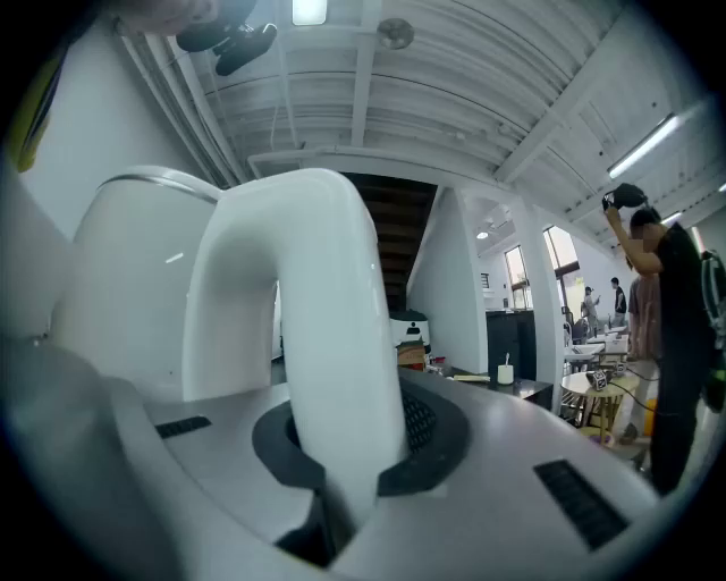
depth to the spot at pixel [453, 301]: 5.6 ft
deeper of the spot at pixel [412, 234] and the spot at pixel [404, 346]: the spot at pixel [412, 234]
the spot at pixel [313, 162] observed depth: 4.8 ft
closer to camera (the spot at pixel [483, 301] vs the spot at pixel [248, 219]): the spot at pixel [248, 219]
the spot at pixel [407, 261] observed depth: 8.7 ft
the spot at pixel [412, 234] / the spot at pixel [453, 301] distance: 3.6 ft
